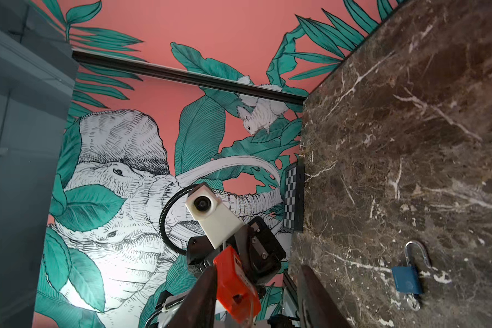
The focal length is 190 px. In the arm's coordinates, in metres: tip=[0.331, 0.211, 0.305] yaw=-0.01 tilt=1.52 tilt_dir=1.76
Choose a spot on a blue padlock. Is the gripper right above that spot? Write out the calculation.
Blue padlock: pixel (405, 273)
Spot straight below the gripper: right of the image
Error right in the image: about -0.143 m
Error up in the image: about 0.088 m
Image right, in the arm's axes = (cos(yaw), sin(yaw)) = (cos(-0.01), sin(-0.01)) = (1.000, -0.010)
Image up, in the arm's axes = (-sin(yaw), cos(yaw)) = (0.010, 1.000)
Move = error right * image right + error up * image up = -0.143 * (1.000, -0.010) + 0.088 * (0.010, 1.000) = (-0.142, 0.089) m
New position = tip + move = (0.331, 0.211) + (-0.142, 0.089) = (0.189, 0.300) m
Length of the move = sqrt((-0.142)^2 + 0.089^2) = 0.168 m
Lined up (within 0.02 m)? 0.168 >= 0.02, so no
